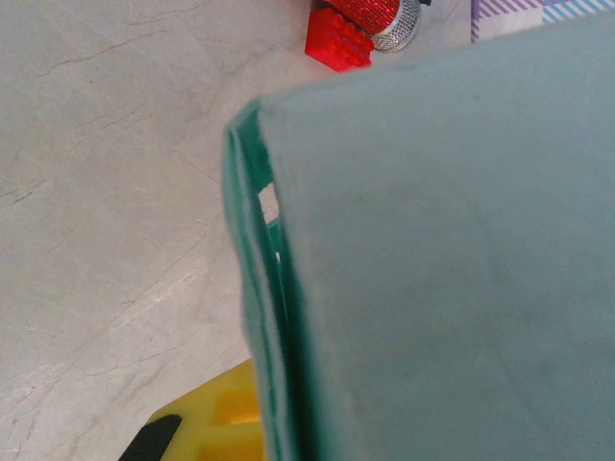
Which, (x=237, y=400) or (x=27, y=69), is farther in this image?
(x=27, y=69)

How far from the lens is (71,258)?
0.628 ft

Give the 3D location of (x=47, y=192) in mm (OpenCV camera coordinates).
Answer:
(-121, -19, 178)

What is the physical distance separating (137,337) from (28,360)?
5.6 cm

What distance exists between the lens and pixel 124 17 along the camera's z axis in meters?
0.191

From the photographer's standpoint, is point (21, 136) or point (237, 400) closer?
point (237, 400)

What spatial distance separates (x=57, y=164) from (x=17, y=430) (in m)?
0.133

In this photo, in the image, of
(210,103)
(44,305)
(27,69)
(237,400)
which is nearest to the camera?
(237,400)

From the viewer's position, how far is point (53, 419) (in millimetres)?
198

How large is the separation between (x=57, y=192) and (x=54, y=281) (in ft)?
0.147

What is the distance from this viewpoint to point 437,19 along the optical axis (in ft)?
1.505

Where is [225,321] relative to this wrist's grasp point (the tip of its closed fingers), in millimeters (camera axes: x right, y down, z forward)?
(-57, 31, 185)

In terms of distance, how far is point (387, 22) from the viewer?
1.010ft

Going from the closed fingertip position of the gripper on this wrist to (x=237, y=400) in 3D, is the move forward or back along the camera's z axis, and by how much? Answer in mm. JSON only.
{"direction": "back", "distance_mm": 22}

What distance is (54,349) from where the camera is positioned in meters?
0.192

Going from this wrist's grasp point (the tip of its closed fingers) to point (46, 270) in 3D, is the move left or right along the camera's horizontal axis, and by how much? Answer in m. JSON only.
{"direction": "left", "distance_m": 0.126}

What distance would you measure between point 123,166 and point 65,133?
0.031 metres

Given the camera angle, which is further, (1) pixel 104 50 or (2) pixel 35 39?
(1) pixel 104 50

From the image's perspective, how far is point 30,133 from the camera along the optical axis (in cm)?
16.9

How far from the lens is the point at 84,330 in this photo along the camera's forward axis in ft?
0.663

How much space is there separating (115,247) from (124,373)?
78 millimetres

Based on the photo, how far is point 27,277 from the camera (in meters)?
0.178

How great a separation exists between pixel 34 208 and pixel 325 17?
233 mm

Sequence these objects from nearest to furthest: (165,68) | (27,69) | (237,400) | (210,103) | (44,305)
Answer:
(237,400) < (27,69) < (44,305) < (165,68) < (210,103)

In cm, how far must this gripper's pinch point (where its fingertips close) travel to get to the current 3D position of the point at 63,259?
15.6

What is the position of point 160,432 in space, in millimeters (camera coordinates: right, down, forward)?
(-22, 31, 58)

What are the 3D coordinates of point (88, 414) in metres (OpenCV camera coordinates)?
(-0.121, 0.104, 0.212)
